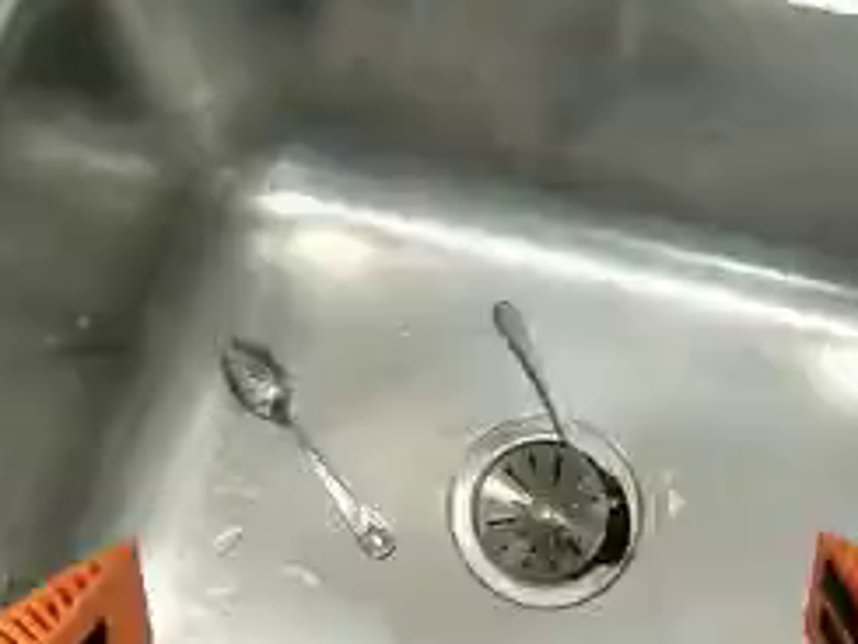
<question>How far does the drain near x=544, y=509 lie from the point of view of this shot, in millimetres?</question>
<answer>497 millimetres</answer>
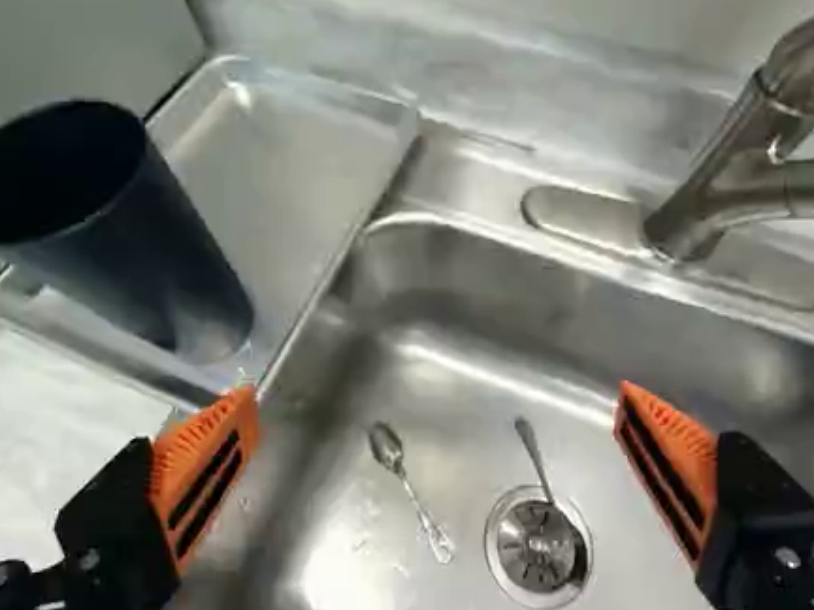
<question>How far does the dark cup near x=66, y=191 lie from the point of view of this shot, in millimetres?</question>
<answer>242 millimetres</answer>
